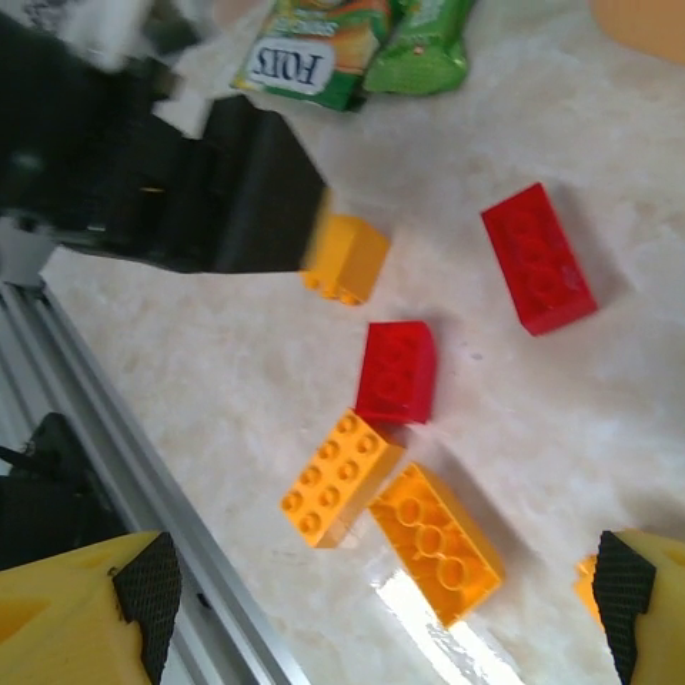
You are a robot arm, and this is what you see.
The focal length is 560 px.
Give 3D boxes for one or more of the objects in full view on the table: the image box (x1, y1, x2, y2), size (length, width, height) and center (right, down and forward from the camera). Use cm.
orange toy brick: [370, 464, 505, 628], [6.2, 3.6, 2.3], [4.4, 8.6, 24.2] cm
red toy brick: [355, 321, 437, 424], [4.8, 3.3, 2.3], [3.0, 1.7, 27.8] cm
orange toy brick: [281, 410, 404, 548], [6.3, 3.3, 2.3], [0.1, 6.9, 28.0] cm

